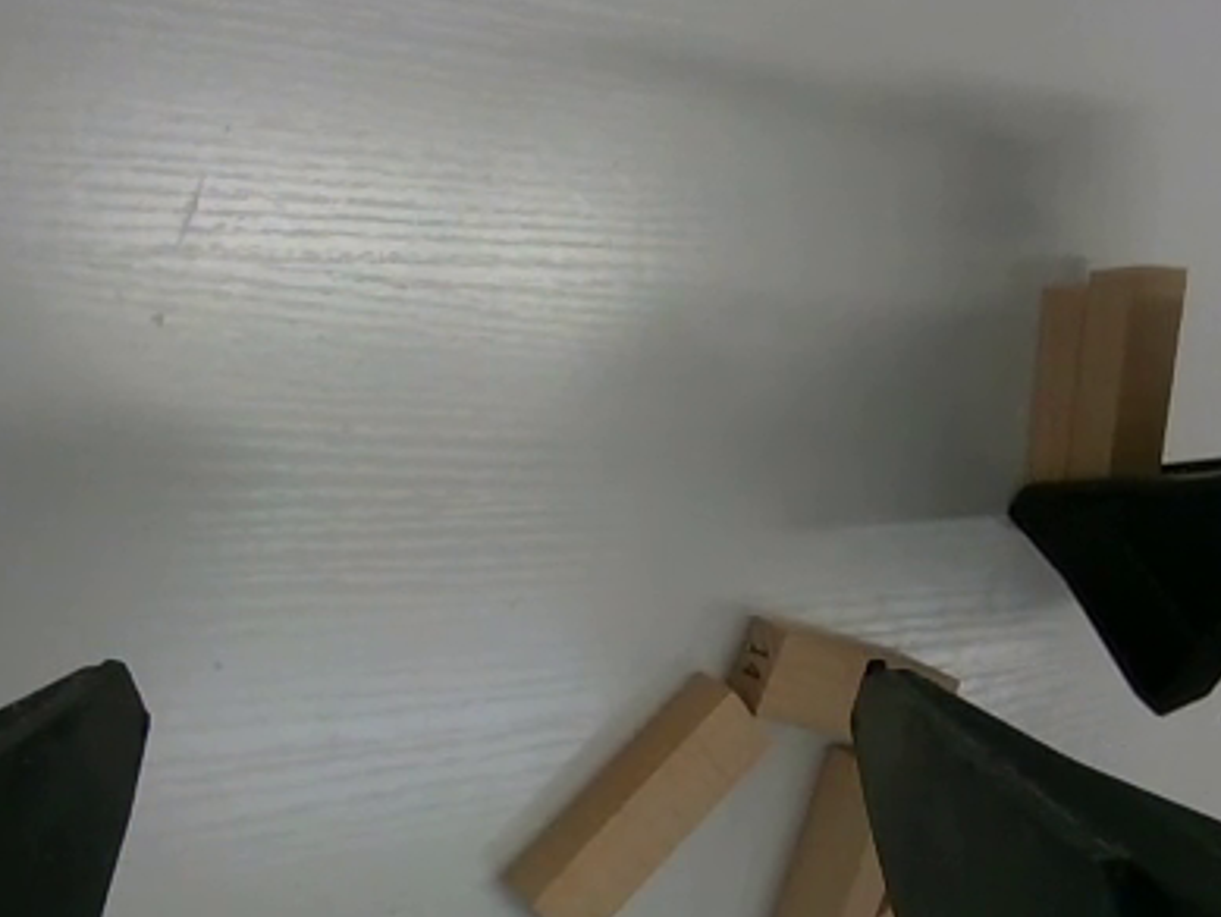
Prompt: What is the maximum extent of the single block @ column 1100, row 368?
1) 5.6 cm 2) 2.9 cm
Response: 1)

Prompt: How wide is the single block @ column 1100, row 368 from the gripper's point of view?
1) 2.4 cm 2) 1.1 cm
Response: 1)

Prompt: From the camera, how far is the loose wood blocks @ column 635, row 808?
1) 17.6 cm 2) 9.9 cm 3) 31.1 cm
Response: 3)

